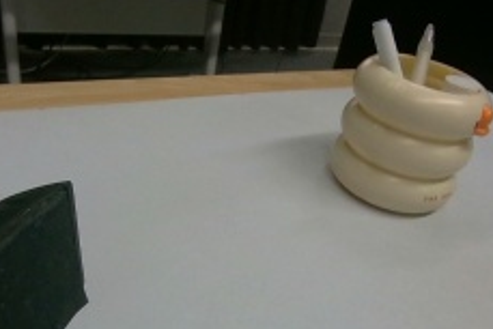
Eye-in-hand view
In the camera image, is the pen holder near column 412, row 123 up or down from the white marker near column 384, row 37?
down
Would you say the pen holder near column 412, row 123 is narrower than 24 centimetres? Write 1 for yes and 0 for no.
1
